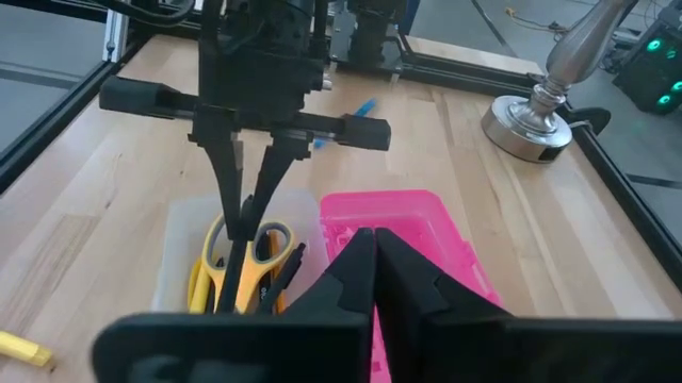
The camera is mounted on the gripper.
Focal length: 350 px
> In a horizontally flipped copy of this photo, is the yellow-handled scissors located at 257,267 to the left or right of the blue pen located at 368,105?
right
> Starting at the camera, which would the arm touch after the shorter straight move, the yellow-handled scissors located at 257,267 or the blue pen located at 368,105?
the yellow-handled scissors
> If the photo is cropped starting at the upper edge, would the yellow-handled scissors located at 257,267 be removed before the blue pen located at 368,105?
no
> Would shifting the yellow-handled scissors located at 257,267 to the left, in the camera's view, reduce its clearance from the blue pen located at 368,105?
no
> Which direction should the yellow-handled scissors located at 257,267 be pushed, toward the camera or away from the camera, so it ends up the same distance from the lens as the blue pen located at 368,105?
away from the camera
